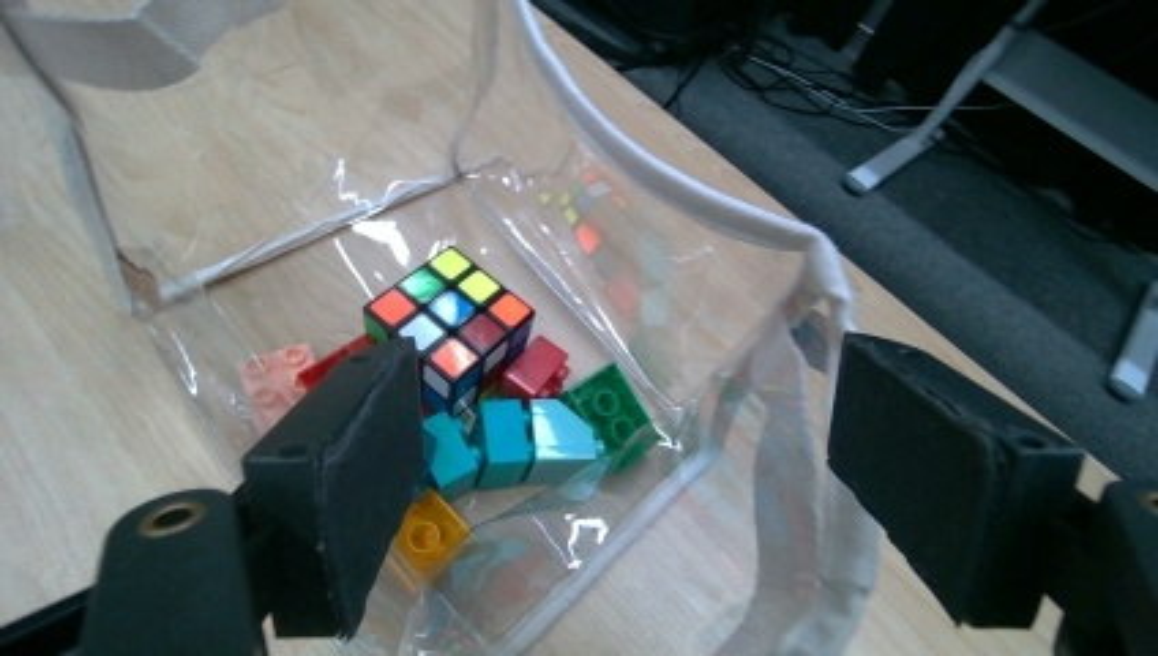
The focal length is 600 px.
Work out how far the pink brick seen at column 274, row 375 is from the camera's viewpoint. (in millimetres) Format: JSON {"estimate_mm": 272}
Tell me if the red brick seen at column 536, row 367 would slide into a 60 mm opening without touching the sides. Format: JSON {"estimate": true}
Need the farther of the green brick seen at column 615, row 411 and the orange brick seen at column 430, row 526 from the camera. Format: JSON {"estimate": "green brick"}
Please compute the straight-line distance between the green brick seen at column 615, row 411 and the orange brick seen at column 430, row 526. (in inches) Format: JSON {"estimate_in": 4.2}
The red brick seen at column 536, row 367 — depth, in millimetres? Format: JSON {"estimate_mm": 295}
